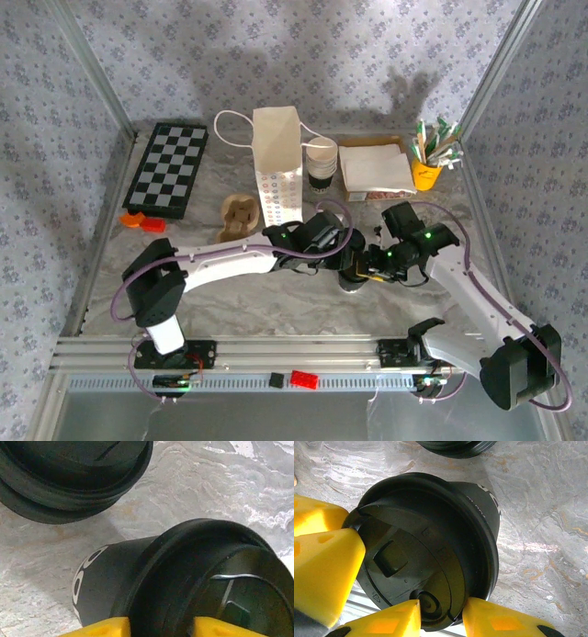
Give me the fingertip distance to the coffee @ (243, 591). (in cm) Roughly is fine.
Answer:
4
